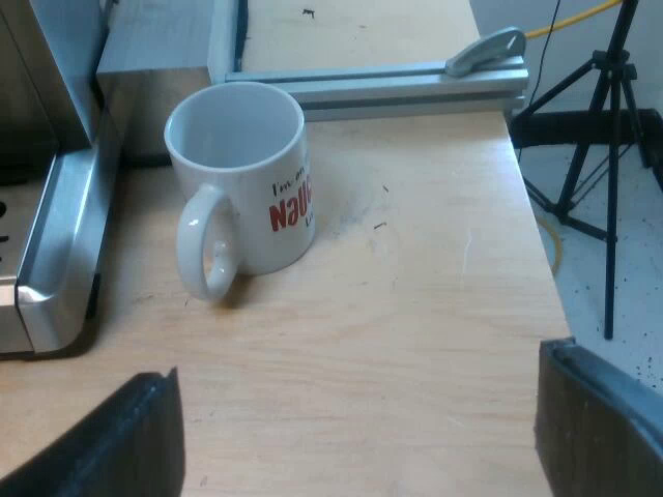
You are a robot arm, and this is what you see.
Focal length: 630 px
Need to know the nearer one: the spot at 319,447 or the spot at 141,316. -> The spot at 319,447
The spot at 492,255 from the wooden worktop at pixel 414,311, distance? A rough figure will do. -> About 3 inches
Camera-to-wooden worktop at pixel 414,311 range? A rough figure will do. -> About 16 inches
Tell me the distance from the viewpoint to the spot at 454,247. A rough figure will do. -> About 17 inches
